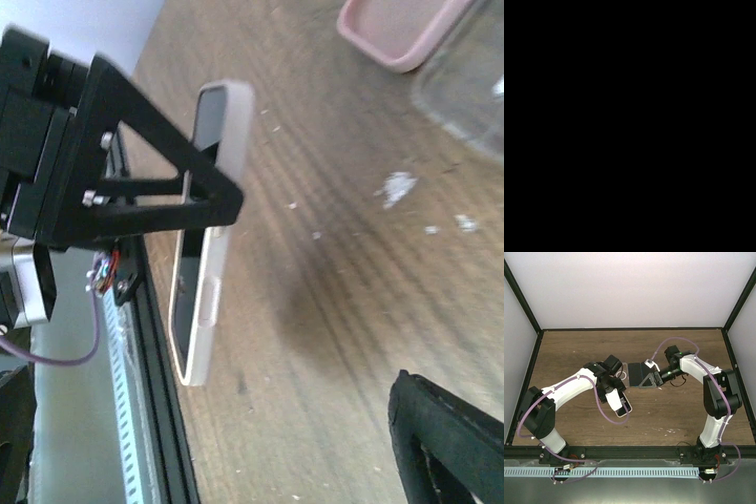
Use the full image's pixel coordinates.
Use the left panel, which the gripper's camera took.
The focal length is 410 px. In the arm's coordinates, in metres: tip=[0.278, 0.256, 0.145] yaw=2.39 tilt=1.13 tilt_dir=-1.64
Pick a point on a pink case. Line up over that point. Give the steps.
Pink case: pixel (394, 31)
Spot straight below the gripper: (478, 399)
Gap right in the picture: about -0.003 m
Gap up in the picture: about 0.201 m
Picture right, in the arm's axes = (cos(yaw), sin(yaw)) = (cos(2.39), sin(2.39)) = (-0.731, 0.683)
Picture up, in the arm's axes = (-sin(yaw), cos(yaw)) = (-0.683, -0.731)
Move = gap right * picture right + gap up * picture up = -0.003 * (-0.731, 0.683) + 0.201 * (-0.683, -0.731) = (-0.135, -0.149) m
New position = tip + move = (0.278, 0.256) + (-0.135, -0.149) = (0.143, 0.107) m
Distance to move = sqrt((-0.135)^2 + (-0.149)^2) = 0.201 m
Lined up already (within 0.02 m)? 0.201 >= 0.02, so no
